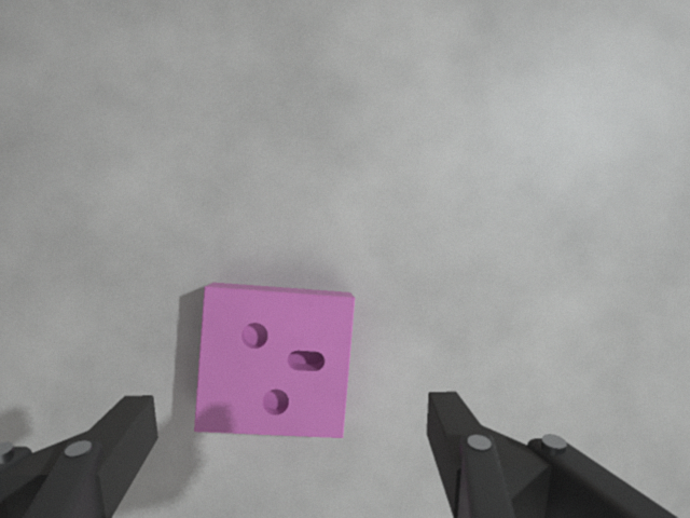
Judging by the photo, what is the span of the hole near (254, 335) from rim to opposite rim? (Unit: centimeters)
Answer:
1.1 cm.
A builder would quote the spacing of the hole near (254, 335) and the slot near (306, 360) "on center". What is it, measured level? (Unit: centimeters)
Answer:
2.5 cm.
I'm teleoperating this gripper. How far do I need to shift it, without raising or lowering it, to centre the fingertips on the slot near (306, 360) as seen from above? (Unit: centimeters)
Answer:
1.1 cm.
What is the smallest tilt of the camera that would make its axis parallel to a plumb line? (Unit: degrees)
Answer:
6 degrees.
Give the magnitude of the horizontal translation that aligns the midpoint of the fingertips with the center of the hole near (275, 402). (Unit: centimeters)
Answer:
2.9 cm.
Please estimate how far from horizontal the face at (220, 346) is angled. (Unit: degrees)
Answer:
0 degrees.
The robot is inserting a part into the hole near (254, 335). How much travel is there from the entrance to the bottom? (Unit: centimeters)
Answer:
0.7 cm.
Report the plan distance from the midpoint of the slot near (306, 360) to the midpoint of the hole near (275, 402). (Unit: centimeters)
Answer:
2.3 cm.
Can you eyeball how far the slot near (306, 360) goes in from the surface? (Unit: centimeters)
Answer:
1.2 cm.
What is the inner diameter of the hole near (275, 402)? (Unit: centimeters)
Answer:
1.2 cm.
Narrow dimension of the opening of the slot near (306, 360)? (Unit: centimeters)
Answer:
0.9 cm.
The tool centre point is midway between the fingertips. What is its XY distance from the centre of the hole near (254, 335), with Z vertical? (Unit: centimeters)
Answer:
1.8 cm.
